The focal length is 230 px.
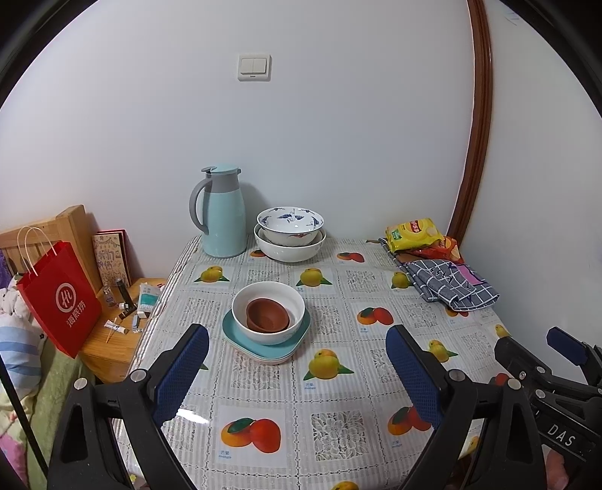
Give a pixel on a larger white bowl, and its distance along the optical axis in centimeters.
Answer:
(290, 250), 55.4 centimeters

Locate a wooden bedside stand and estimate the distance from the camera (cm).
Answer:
(111, 340), 46.9 cm

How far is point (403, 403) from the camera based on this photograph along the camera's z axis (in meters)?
0.286

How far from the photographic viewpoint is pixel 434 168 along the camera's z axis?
0.698 metres

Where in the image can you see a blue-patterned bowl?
[290, 223]

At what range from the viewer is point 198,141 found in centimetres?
57.7

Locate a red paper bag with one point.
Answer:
(61, 298)

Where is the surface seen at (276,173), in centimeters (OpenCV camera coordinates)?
(-7.0, -20.9, 65.9)

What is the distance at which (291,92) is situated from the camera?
0.546m

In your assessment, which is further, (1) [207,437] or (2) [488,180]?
(2) [488,180]

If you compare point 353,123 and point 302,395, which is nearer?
point 302,395

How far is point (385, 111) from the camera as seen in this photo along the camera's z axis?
23.40 inches

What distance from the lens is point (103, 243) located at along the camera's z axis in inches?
24.19

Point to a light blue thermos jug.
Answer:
[222,215]

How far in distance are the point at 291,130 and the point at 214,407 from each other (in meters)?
0.661

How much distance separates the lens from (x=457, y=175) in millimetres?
716

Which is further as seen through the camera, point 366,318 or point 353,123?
point 353,123

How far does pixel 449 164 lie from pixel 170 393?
3.070 ft

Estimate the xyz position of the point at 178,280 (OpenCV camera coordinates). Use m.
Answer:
(-0.294, 0.081, 0.498)

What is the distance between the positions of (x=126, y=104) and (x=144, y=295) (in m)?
0.612

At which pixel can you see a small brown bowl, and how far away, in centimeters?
(267, 314), 37.8 centimeters

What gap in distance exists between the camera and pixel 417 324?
0.446m

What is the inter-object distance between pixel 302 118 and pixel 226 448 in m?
0.739
